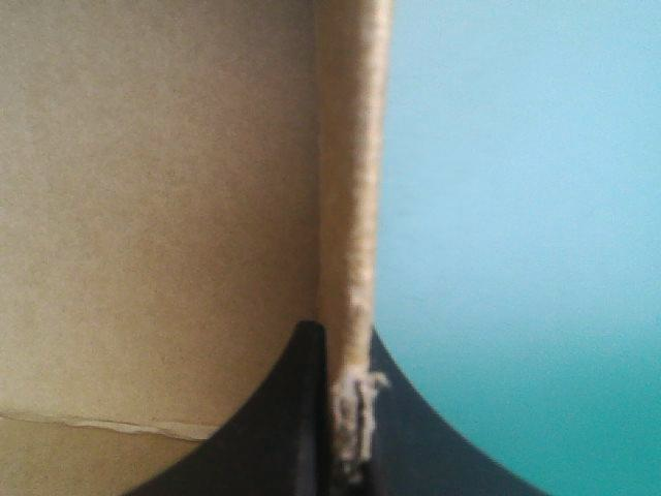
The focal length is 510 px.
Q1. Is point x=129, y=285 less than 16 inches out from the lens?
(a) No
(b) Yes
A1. b

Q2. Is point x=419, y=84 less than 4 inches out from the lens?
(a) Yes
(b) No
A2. b

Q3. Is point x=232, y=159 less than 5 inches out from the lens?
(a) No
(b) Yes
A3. a

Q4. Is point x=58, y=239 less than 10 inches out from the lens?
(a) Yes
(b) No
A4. a

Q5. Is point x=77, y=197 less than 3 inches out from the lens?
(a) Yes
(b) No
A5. b

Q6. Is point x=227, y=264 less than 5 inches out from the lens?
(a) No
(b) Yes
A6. a

